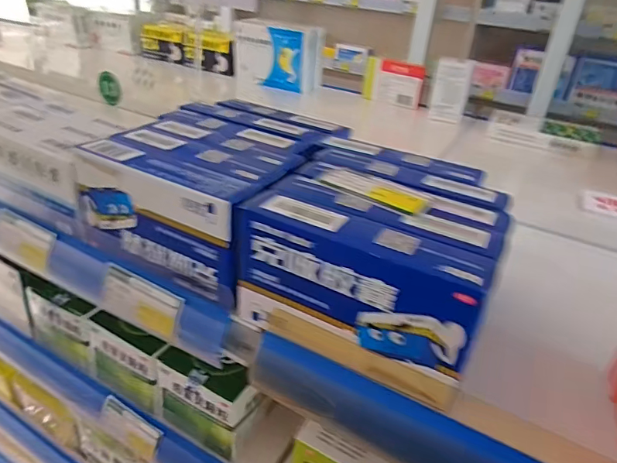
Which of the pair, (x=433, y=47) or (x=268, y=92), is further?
(x=433, y=47)

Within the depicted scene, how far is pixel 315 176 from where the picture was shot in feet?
0.984

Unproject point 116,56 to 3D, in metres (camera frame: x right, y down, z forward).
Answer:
(-0.458, -0.419, 1.070)

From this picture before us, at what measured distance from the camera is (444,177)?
318 millimetres

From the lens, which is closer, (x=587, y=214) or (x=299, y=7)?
(x=587, y=214)

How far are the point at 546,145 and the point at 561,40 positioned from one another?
2.807 feet

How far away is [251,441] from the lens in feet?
1.331

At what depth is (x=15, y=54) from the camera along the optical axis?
59.97 inches

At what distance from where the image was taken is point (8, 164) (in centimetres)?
37.2

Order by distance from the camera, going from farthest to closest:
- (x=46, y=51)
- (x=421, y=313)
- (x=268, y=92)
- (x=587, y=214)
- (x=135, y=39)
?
(x=46, y=51), (x=135, y=39), (x=268, y=92), (x=587, y=214), (x=421, y=313)

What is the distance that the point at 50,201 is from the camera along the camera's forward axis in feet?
1.176

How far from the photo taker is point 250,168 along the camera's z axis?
12.09 inches

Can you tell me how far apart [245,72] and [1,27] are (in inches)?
42.84

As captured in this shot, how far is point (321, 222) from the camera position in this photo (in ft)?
0.806

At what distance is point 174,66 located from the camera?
0.981 metres

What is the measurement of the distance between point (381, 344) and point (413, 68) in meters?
0.628

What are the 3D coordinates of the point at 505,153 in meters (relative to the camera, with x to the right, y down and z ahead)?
(0.276, -0.109, 0.626)

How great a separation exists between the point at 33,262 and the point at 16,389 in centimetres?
33.1

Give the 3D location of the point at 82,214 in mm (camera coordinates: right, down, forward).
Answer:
(-171, -13, 339)

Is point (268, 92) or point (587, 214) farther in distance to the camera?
point (268, 92)

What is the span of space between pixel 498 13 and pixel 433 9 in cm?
20.3

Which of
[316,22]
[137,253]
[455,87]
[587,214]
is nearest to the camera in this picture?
[137,253]
